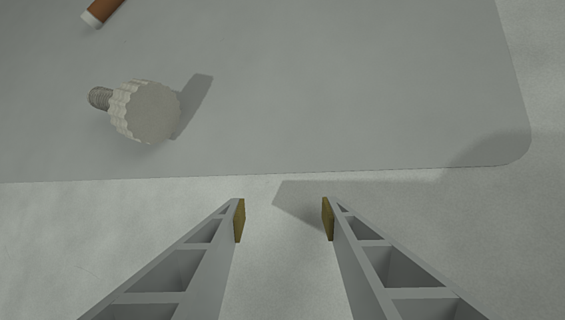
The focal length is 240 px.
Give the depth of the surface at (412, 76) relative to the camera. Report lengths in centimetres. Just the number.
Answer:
13
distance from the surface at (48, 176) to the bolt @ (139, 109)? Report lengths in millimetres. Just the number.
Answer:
125
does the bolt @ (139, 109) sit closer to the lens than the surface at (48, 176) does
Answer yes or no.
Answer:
Yes
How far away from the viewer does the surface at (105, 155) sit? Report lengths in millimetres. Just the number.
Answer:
179
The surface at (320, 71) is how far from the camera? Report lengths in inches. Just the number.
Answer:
6
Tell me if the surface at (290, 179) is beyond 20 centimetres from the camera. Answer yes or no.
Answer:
No
